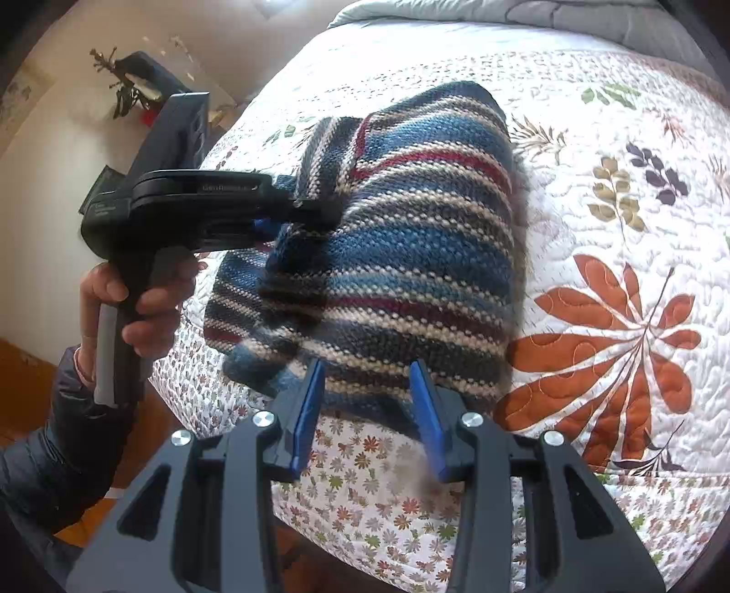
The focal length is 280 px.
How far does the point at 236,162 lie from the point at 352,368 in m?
0.676

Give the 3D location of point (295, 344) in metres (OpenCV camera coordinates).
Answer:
(-0.049, 0.028, 0.187)

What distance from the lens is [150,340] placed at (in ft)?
0.487

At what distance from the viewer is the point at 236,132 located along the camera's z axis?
0.748 metres

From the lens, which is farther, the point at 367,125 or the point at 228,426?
the point at 228,426

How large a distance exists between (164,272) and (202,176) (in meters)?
0.069

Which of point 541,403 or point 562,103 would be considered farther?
point 562,103

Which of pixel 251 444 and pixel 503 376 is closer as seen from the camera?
pixel 251 444

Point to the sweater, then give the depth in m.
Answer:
[411,237], 0.150 m

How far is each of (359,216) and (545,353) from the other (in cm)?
14.7

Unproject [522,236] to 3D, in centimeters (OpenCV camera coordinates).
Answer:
(11.4, -4.8, 18.0)

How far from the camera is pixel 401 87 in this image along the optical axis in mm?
415

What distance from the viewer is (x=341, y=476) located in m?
0.202

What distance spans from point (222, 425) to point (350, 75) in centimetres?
80.7

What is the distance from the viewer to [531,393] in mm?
145

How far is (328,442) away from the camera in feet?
0.722

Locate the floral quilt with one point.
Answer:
(616, 228)

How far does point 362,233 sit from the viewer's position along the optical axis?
170mm

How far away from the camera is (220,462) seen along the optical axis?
0.208 ft
